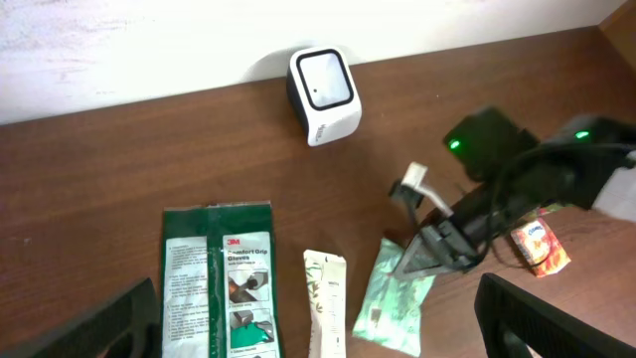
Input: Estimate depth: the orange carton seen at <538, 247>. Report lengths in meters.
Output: about 0.496 m
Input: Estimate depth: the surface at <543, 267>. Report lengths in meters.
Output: about 0.493 m
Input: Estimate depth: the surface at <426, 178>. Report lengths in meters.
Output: about 0.528 m
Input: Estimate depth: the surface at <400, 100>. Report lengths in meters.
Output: about 0.584 m
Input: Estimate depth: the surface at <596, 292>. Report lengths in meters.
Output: about 0.506 m
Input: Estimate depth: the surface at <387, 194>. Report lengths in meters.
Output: about 0.502 m
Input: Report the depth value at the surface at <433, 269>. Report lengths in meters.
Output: about 0.403 m
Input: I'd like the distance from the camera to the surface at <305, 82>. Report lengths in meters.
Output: about 0.457 m
